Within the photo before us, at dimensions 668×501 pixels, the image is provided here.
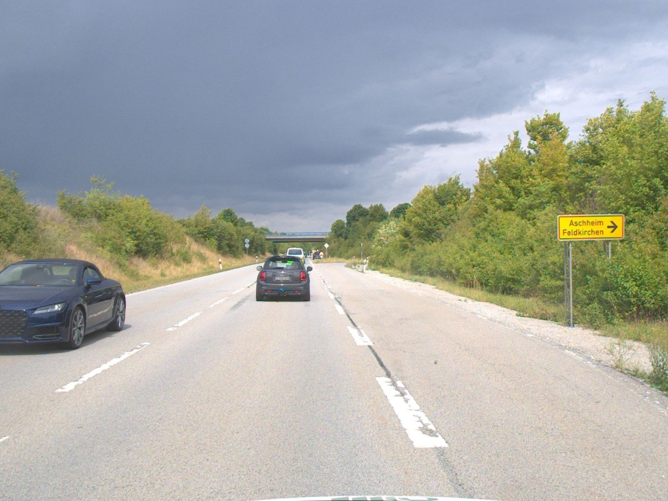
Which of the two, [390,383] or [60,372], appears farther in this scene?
[60,372]

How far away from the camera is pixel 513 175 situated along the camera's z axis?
37.1 m

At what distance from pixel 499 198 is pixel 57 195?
28.7 meters

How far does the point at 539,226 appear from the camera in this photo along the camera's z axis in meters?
27.8

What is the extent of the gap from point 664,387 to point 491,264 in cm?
2164

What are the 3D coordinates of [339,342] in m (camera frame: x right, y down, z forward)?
(0.09, 1.54, 11.88)

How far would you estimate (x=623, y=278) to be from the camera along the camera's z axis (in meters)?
16.1

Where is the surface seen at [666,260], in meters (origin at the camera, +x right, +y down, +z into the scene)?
(7.82, 0.22, 15.68)

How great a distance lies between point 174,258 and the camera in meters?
58.1

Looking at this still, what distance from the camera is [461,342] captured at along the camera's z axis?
11.8 m

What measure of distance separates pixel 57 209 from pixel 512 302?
104ft

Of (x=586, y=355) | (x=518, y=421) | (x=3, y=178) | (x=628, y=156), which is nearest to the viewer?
(x=518, y=421)

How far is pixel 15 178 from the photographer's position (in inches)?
1333

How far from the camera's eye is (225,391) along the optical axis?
7640 mm

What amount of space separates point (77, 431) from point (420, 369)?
463 cm

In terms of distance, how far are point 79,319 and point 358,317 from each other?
7.20m

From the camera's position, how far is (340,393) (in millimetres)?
7495

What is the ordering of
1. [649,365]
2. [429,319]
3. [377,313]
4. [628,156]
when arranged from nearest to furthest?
[649,365] → [429,319] → [377,313] → [628,156]

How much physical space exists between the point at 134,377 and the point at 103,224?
129ft

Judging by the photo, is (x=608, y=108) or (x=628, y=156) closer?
(x=628, y=156)

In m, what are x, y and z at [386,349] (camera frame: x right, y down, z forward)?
(0.86, 1.53, 10.98)

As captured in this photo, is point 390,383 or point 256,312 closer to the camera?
point 390,383

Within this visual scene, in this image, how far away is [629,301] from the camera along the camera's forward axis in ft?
52.1
